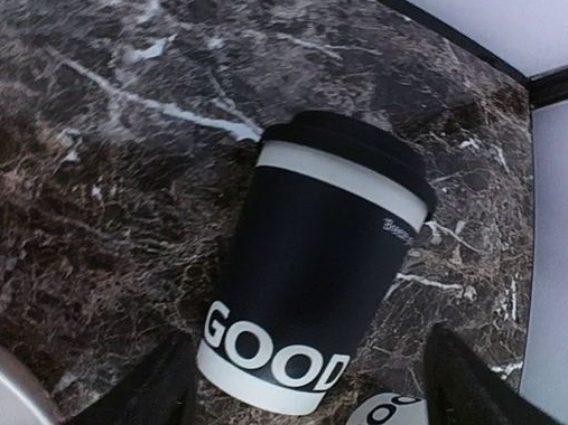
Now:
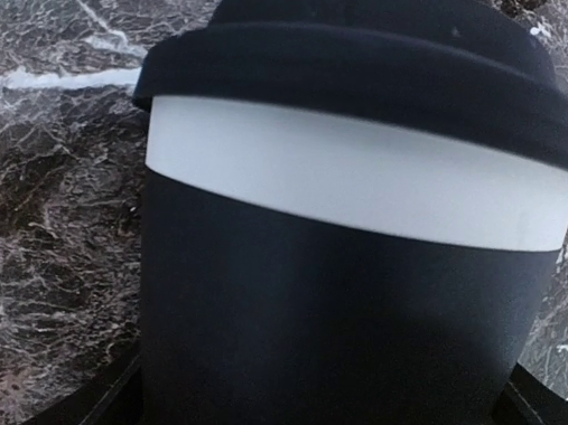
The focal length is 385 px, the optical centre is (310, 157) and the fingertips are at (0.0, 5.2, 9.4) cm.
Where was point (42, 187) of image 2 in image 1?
[174, 171]
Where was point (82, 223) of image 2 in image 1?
[192, 195]
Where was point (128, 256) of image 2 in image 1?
[212, 219]
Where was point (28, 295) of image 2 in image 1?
[149, 228]
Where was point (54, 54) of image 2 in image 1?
[194, 102]
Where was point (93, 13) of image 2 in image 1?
[218, 86]
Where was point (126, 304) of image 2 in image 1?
[204, 245]
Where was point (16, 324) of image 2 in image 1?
[134, 243]
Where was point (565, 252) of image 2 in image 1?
[464, 292]
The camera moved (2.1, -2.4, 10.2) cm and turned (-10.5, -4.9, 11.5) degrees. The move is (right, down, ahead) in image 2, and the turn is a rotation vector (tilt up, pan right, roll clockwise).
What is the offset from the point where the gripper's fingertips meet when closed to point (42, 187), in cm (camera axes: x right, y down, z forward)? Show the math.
Match in image 1: (174, 171)
Lens distortion: too large to triangulate
Depth by eye ≈ 8.9 cm
Right of the camera ≈ -7.5 cm
Down from the camera ≈ 0.8 cm
Offset = (right, down, depth) − fingertips = (-7.5, 0.8, 8.9) − (0.0, 5.2, 9.4) = (-7.5, -4.4, -0.5) cm
Between the fingers? no
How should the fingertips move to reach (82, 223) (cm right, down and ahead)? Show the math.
Match in image 1: (192, 195)
Lens distortion: too large to triangulate
Depth by eye ≈ 9.3 cm
Right of the camera ≈ -6.3 cm
Down from the camera ≈ 1.8 cm
Offset = (right, down, depth) − fingertips = (-6.3, 1.8, 9.3) − (0.0, 5.2, 9.4) = (-6.3, -3.4, -0.1) cm
Between the fingers? no
